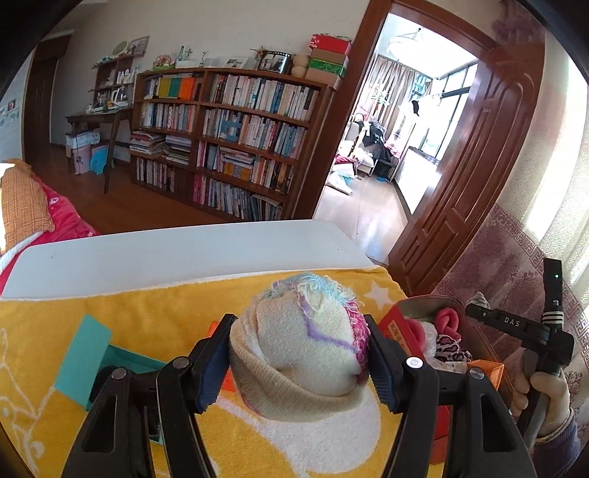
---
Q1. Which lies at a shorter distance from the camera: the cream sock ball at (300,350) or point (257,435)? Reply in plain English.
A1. The cream sock ball at (300,350) is closer.

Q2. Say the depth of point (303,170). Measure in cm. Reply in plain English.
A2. 138.1 cm, roughly.

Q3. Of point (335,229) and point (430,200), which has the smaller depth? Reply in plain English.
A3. Point (335,229) is the nearer one.

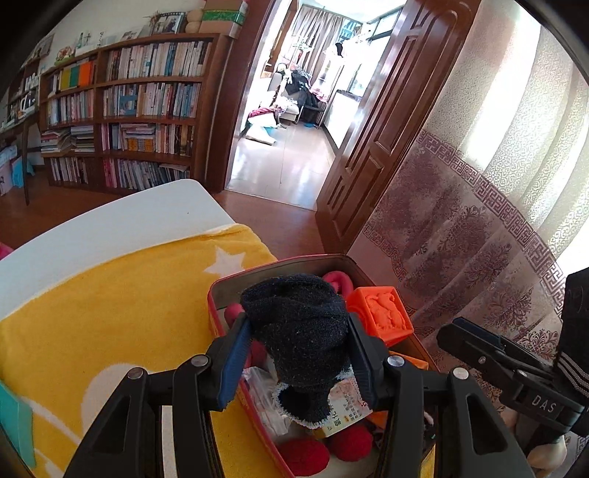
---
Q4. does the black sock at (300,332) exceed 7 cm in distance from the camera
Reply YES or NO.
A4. YES

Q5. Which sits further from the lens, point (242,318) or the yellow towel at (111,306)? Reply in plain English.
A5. Looks like the yellow towel at (111,306).

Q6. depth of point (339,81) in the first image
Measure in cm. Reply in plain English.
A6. It's roughly 100.6 cm from the lens.

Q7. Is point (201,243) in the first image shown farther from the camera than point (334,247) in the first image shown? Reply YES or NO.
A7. NO

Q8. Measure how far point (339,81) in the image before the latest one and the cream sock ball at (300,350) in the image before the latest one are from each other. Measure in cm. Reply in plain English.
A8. Approximately 143.7 cm.

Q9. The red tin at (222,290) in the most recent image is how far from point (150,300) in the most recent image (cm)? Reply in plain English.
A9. Best guess: 10.0 cm.

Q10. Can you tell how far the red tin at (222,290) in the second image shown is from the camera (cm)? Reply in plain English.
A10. Approximately 20.5 cm.

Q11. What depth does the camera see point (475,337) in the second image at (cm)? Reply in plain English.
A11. About 10.5 cm from the camera.

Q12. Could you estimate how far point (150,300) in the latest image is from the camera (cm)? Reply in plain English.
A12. It's about 21.6 cm away.

